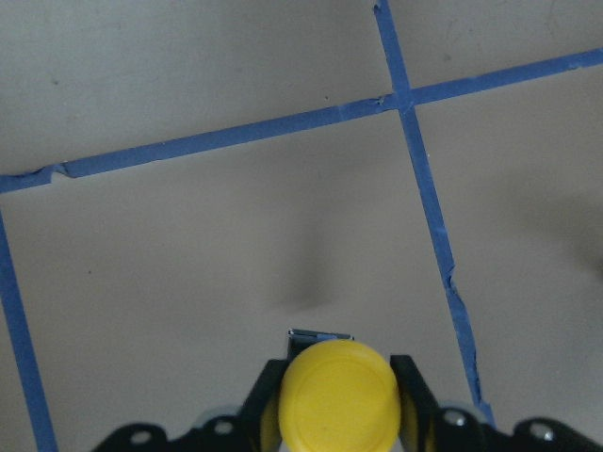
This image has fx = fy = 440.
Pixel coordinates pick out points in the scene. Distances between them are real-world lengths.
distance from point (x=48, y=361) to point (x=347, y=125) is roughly 8.3 inches
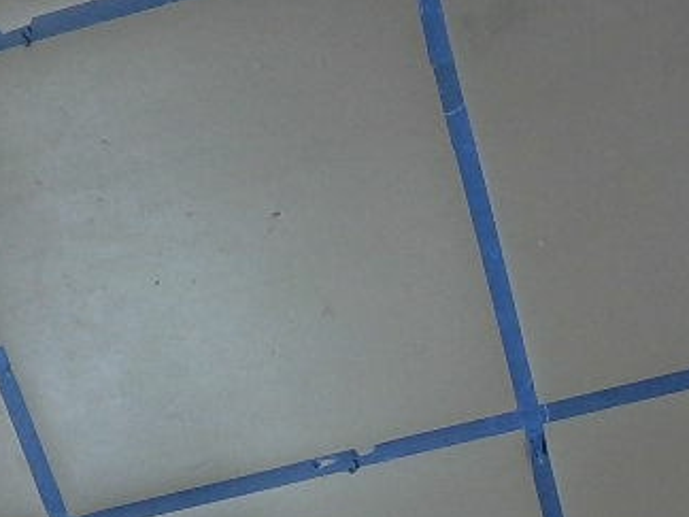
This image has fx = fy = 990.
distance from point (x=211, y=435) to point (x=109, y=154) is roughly 5.8 inches
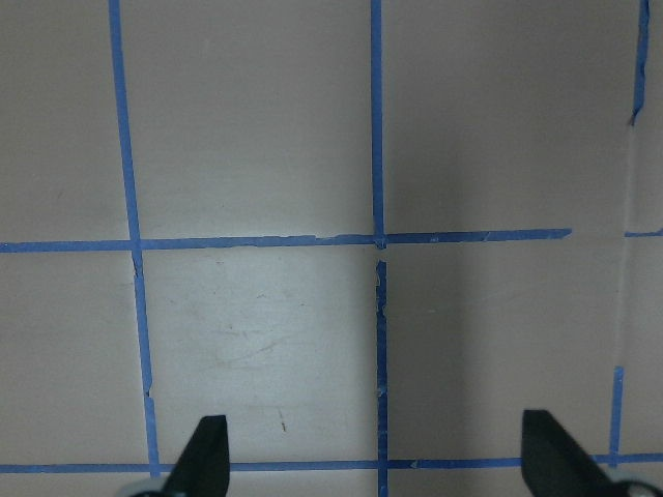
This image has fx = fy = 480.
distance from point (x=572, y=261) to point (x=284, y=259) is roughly 11.1 inches
